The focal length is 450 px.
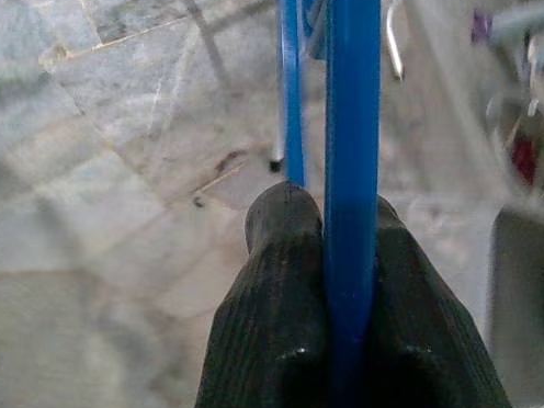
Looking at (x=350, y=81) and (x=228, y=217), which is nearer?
(x=350, y=81)

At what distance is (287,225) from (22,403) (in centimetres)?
80.0

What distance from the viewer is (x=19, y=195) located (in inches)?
27.85

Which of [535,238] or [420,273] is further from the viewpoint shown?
[535,238]

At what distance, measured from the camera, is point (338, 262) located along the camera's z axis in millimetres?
61

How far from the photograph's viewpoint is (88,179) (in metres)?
0.764

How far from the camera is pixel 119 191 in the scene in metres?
0.791

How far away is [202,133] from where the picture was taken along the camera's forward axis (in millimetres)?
871

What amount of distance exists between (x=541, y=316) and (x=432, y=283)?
92.8 centimetres

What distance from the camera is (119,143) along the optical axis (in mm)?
791

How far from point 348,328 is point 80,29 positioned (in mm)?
838

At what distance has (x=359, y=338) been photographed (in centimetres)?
6.1

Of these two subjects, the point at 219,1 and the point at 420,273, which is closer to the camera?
the point at 420,273

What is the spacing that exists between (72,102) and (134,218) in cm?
22.2

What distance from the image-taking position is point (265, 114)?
947 millimetres

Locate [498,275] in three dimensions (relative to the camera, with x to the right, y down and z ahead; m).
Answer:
(0.381, 0.121, 0.744)

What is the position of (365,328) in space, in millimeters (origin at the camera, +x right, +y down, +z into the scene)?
(13, 17, 61)

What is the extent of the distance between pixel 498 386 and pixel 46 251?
77.9 cm

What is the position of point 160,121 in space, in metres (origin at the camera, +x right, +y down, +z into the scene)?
(-0.206, -0.153, 0.829)

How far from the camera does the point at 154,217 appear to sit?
82.3cm

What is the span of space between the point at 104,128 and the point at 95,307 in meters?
0.306
